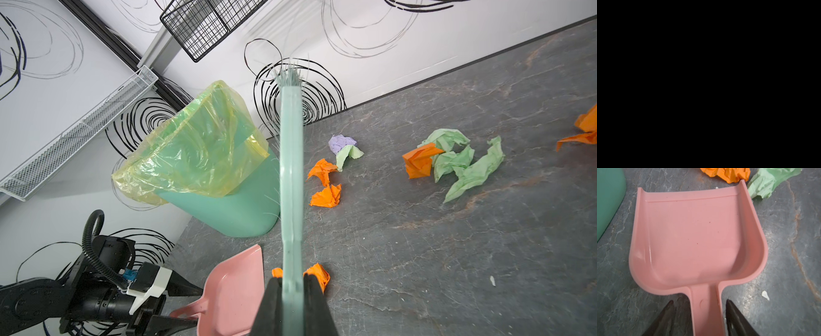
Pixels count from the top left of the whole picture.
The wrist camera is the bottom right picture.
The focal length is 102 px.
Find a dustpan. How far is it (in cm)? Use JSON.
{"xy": [698, 236], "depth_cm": 13.4}
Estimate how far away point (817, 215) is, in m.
0.144
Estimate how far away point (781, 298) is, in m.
0.119
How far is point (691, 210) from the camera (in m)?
0.142
